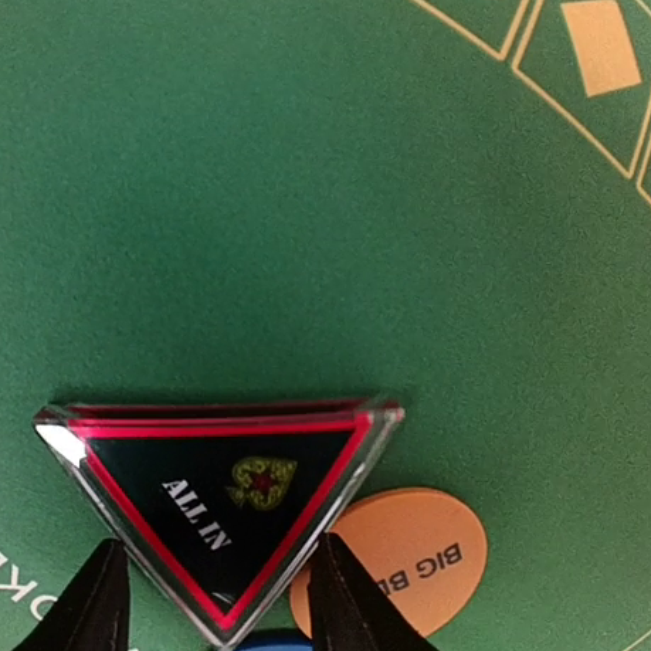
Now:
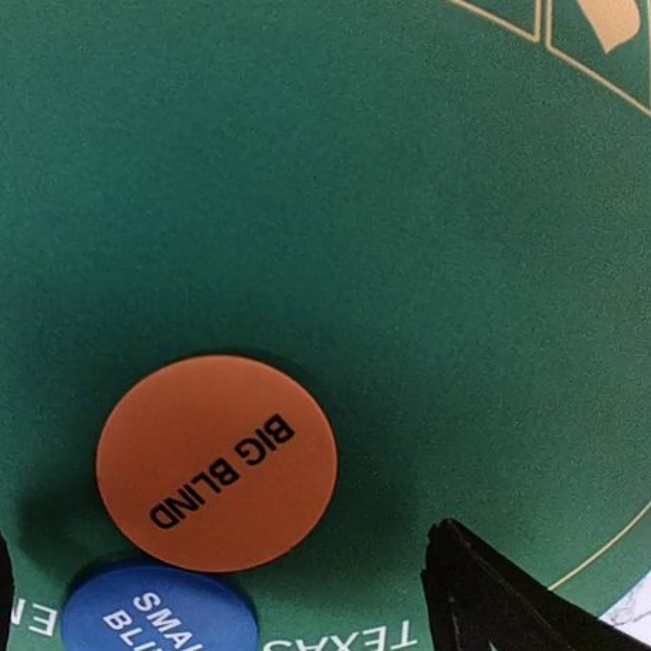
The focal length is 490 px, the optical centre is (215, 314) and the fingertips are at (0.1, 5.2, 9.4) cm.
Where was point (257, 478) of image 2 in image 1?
[423, 587]
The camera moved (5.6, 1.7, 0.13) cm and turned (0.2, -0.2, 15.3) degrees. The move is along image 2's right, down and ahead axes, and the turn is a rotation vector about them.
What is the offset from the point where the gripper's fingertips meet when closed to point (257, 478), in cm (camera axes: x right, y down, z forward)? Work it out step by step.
Match in image 1: (423, 587)
Lens distortion: too large to triangulate
Depth by eye ≈ 9.5 cm
Right of the camera = (x - centre x) × depth / focal length = (257 - 215) × 9.5 / 490 = 0.8 cm
Down from the camera = (y - centre y) × depth / focal length = (478 - 314) × 9.5 / 490 = 3.2 cm
From the fingertips = (right, down, depth) - fingertips = (0.8, 3.2, 9.5) - (0.1, 5.2, 9.4) = (0.7, -2.0, 0.1) cm
Between the fingers? maybe
